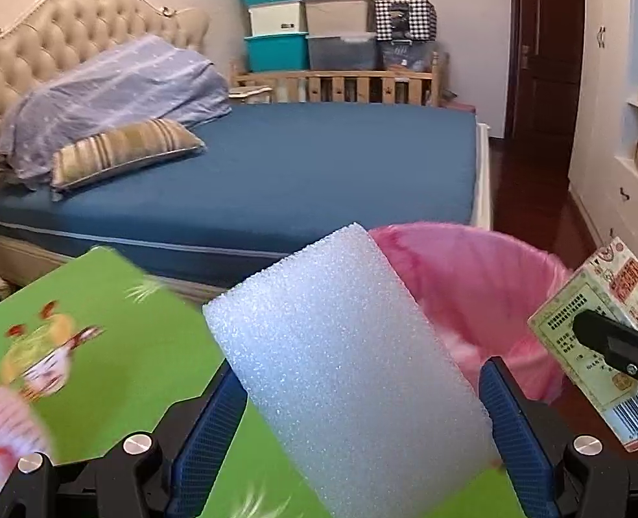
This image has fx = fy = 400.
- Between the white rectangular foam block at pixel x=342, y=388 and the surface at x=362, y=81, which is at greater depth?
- the surface at x=362, y=81
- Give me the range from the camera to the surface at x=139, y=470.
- 6 centimetres
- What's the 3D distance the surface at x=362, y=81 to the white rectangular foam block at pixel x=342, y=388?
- 320 centimetres
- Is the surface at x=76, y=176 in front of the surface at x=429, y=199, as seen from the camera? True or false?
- false
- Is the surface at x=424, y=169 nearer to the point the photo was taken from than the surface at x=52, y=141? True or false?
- true
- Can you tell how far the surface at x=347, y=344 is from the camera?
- 10 centimetres
